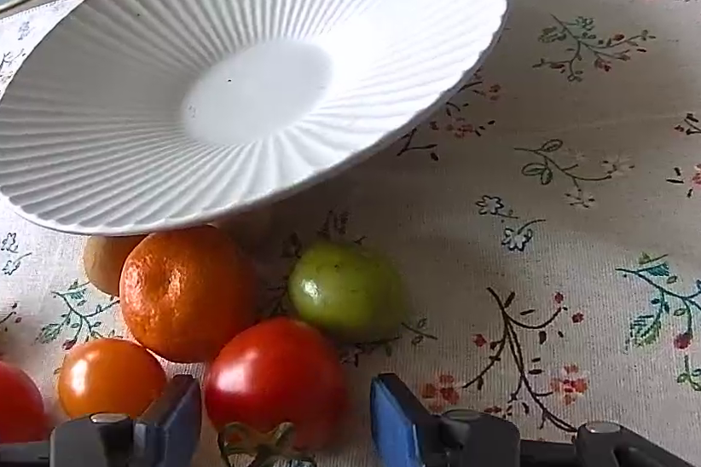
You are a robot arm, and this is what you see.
The range from the camera to the red tomato is 15 centimetres.
For the red tomato, the width is 3 centimetres.
